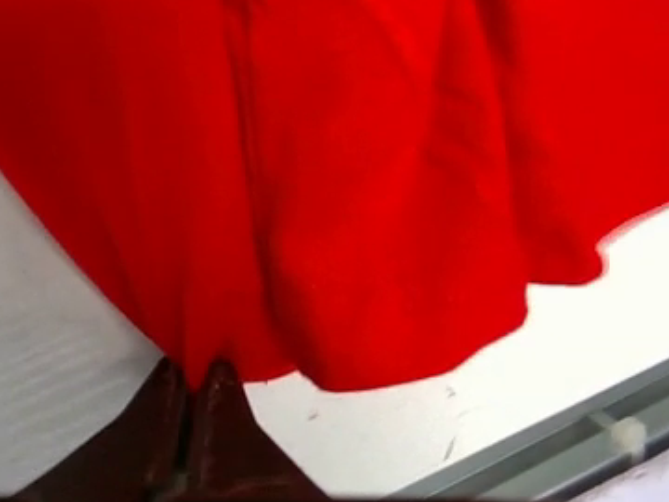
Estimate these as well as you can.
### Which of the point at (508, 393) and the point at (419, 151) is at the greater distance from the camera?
the point at (508, 393)

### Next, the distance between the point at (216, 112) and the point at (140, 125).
1.3 centimetres

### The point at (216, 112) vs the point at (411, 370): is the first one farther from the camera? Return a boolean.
false

